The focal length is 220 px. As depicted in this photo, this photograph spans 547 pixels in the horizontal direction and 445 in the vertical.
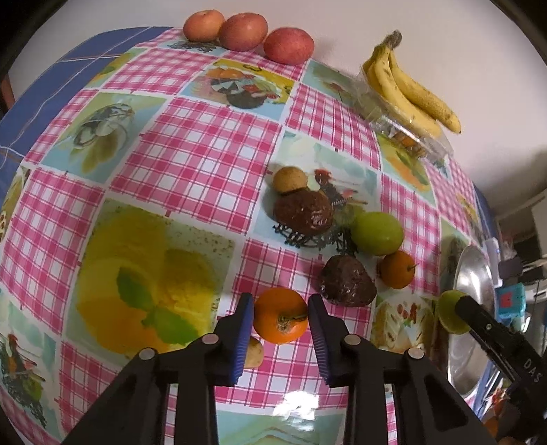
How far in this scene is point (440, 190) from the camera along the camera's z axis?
27.7cm

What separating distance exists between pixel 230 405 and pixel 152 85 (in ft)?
1.05

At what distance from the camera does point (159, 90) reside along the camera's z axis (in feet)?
0.60

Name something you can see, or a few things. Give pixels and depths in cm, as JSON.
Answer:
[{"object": "checked tablecloth", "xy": [191, 161], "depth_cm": 16.7}, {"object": "bananas", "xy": [407, 87], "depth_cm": 22.6}]

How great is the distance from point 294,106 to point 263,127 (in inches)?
2.41

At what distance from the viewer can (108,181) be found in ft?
0.45

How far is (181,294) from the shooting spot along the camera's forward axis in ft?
0.42

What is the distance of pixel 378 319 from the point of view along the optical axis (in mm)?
165

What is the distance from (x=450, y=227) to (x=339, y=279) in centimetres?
26.0

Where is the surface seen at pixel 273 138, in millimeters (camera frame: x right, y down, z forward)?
(-1, -82, 198)

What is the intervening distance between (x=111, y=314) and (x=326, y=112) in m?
0.30

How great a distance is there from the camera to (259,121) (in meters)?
0.20

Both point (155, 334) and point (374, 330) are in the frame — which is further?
point (374, 330)

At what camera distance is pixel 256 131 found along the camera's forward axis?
0.20m

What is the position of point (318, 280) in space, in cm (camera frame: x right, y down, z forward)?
(3.6, 4.5, 16.2)

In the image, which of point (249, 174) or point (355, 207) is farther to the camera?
point (355, 207)

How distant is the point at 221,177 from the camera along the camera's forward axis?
0.556ft

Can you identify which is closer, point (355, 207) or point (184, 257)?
point (184, 257)
